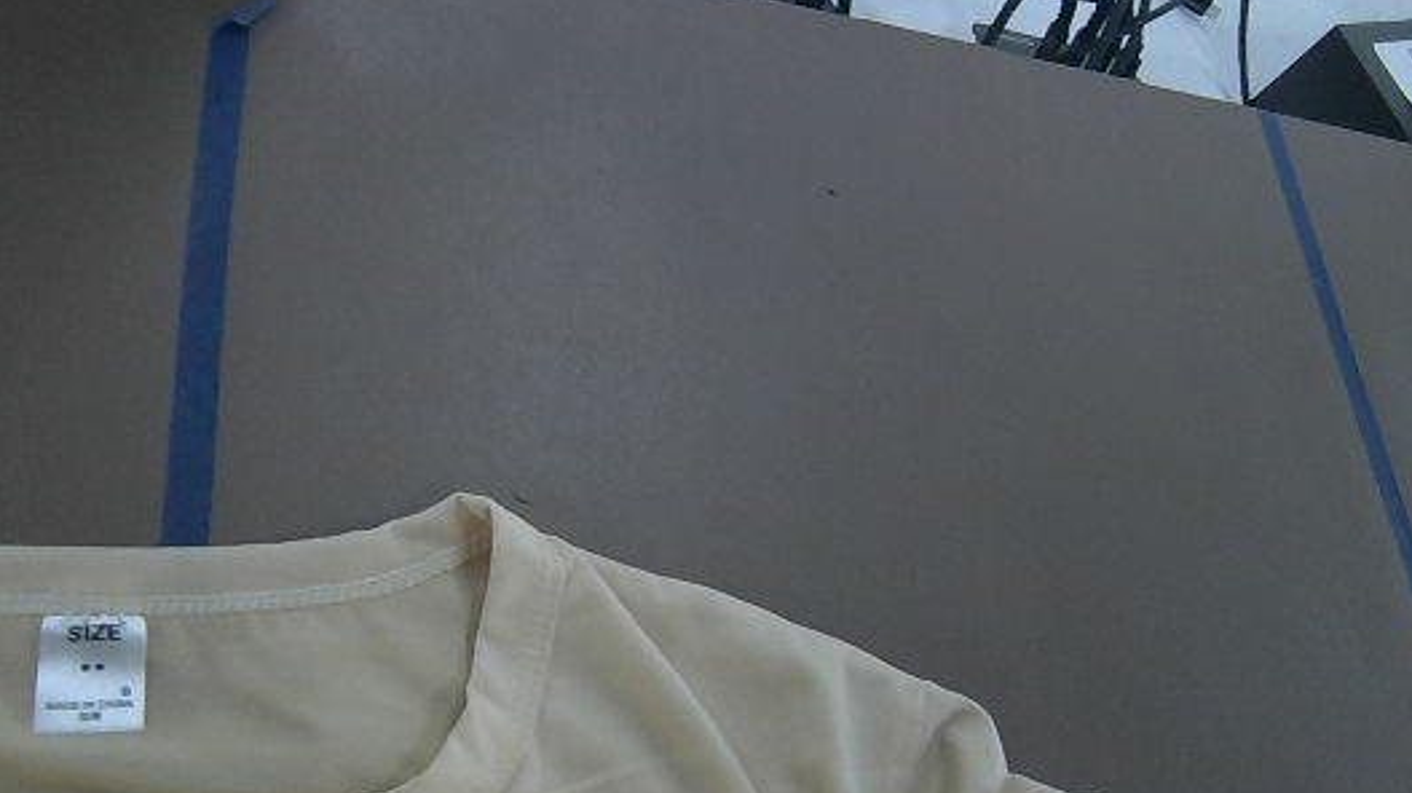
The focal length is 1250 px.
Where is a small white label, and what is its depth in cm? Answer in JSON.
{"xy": [89, 692], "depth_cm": 26.0}
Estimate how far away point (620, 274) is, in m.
0.361
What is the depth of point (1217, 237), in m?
0.475
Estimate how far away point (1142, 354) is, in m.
0.431
